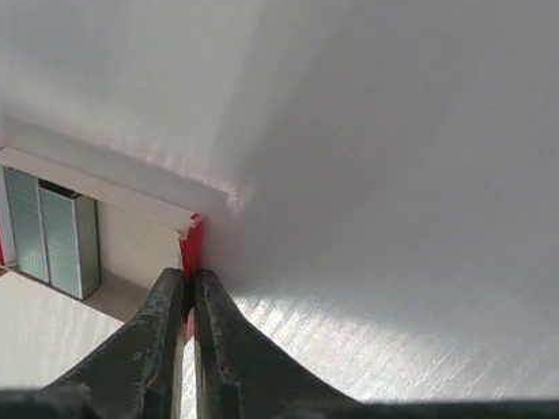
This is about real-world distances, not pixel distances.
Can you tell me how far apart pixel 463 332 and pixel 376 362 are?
0.073ft

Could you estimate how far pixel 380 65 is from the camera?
0.10 metres

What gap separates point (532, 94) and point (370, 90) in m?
0.03

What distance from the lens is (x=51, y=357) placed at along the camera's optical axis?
0.20 m

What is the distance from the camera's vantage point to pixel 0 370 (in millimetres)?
224

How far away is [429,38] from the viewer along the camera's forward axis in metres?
0.10

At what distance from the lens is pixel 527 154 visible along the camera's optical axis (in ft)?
0.34

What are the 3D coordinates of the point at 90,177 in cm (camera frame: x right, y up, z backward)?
(-4.9, 0.8, -14.7)

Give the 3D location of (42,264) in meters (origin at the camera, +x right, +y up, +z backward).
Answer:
(-0.068, -0.016, -0.160)

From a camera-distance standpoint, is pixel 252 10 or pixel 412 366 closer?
pixel 252 10

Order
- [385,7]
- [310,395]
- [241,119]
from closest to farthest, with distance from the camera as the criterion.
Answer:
[310,395] < [385,7] < [241,119]

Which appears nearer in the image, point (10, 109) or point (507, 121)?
point (507, 121)

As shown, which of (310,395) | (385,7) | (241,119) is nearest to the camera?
(310,395)

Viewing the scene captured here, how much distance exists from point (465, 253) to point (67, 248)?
0.10 meters

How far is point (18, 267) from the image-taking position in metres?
0.17

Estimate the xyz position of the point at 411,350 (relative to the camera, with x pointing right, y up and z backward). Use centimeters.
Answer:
(2.8, -3.0, -13.1)

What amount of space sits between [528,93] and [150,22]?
0.237ft

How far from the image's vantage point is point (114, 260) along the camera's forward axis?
0.513 feet

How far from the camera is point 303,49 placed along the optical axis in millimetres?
109

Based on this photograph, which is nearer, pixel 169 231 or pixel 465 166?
pixel 465 166

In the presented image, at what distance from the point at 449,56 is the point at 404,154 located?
0.02 m

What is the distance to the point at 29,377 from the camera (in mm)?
215

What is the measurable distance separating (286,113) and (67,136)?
0.06m
